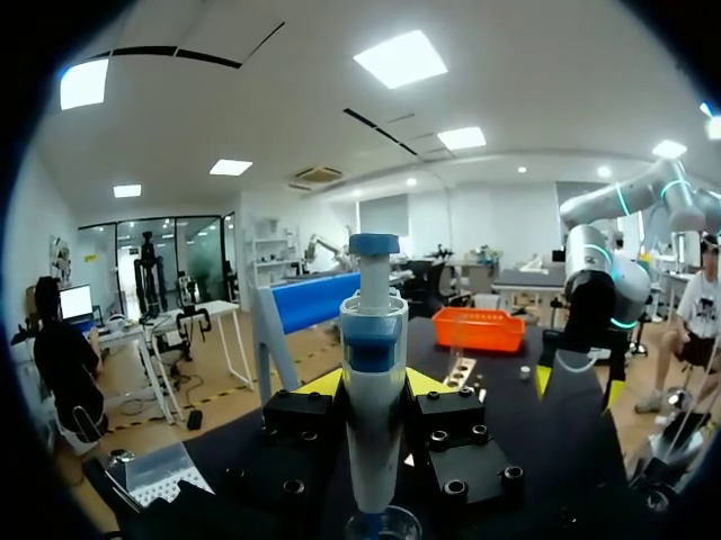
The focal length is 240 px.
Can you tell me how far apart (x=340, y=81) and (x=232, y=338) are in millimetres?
3426

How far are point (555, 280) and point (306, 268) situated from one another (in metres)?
4.97

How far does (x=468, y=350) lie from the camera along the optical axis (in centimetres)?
66.0

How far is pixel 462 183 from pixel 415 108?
332.3cm

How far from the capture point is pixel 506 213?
177.52 inches

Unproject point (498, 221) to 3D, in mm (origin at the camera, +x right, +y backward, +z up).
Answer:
(2789, -4633, 1331)

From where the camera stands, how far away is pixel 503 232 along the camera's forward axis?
460.9 cm

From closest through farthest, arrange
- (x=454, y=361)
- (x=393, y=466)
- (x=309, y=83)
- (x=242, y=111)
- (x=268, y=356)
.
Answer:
1. (x=393, y=466)
2. (x=268, y=356)
3. (x=454, y=361)
4. (x=309, y=83)
5. (x=242, y=111)

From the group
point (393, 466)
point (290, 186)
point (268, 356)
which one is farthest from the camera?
point (290, 186)

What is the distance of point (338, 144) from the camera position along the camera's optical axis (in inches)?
116.72

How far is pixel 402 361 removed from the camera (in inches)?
3.08

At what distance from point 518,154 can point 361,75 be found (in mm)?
2819

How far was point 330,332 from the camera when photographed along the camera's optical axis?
3.18 meters

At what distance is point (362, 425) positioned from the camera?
0.252ft

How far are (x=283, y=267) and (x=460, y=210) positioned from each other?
163.75 inches

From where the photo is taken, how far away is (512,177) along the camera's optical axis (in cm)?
406.2

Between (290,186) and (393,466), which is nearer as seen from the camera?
(393,466)

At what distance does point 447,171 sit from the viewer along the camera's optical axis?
404.5 cm

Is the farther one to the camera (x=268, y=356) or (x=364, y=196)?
(x=364, y=196)

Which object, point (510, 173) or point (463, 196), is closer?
point (510, 173)

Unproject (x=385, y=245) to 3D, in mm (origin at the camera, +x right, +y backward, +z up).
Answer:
(4, -74, 11)

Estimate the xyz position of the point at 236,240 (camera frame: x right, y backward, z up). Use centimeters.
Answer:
(-294.3, -455.3, 89.7)

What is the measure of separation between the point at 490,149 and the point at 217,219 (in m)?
6.10
